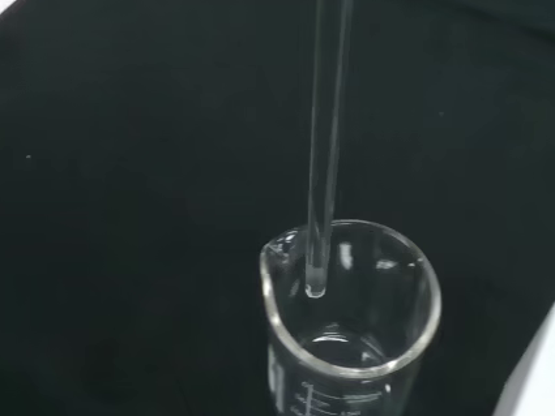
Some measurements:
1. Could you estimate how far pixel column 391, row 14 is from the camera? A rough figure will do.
Approximately 22 in.
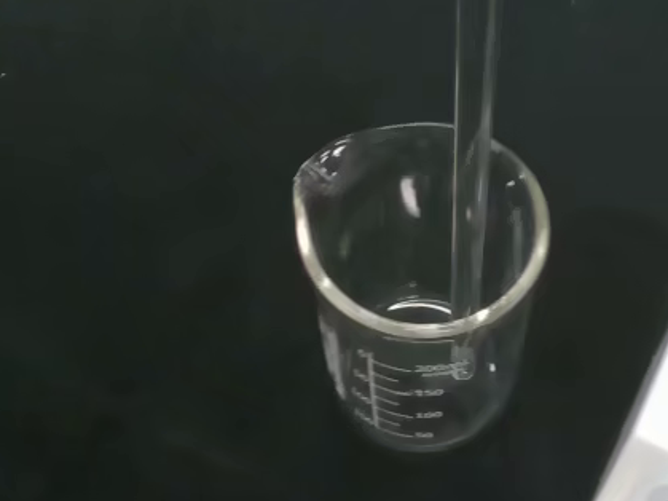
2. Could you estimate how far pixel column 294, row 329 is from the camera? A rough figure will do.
Approximately 14 in.
